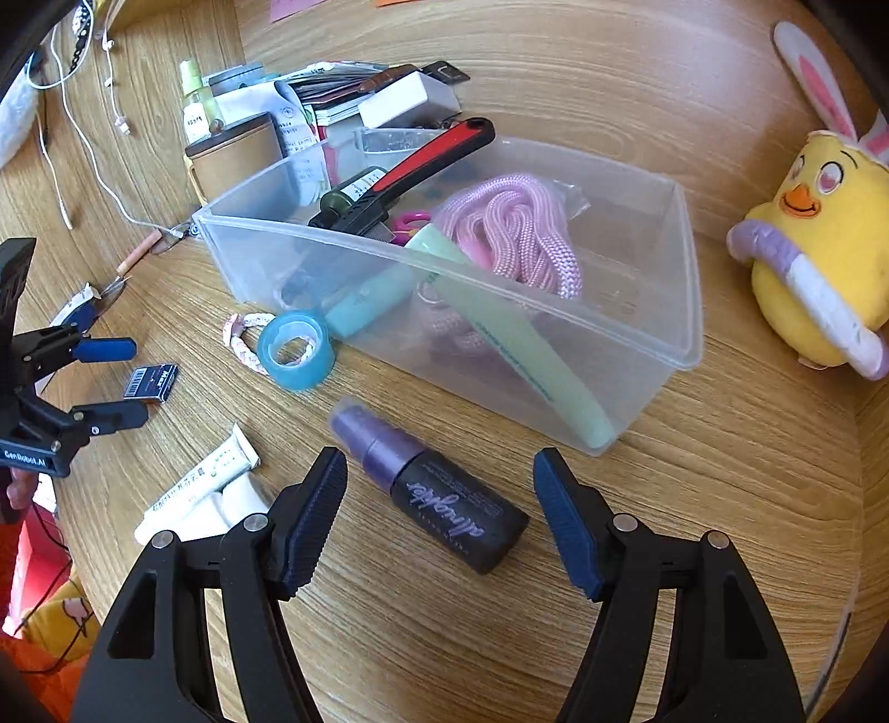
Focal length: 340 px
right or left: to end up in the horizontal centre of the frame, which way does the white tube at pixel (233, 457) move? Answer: right
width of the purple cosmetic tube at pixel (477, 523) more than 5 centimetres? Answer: nope
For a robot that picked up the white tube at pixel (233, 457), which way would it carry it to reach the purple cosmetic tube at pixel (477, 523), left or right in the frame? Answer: right
